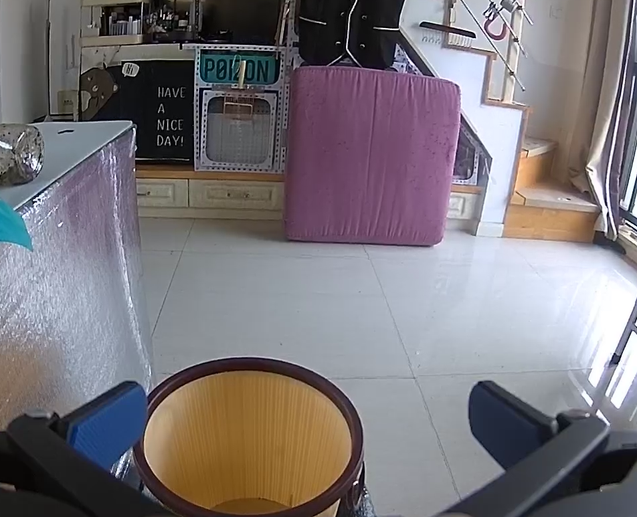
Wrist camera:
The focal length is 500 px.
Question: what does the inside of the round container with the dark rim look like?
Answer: it's a yellowish tan with fine streaks like wood grain.

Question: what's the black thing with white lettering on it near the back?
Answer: it's a letter board or sign that says "have a nice day!"

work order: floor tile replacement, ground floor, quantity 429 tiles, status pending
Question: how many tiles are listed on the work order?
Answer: the work order lists 429 tiles.

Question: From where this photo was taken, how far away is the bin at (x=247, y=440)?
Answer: 2.1 feet

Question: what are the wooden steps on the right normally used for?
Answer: walking up and down between levels

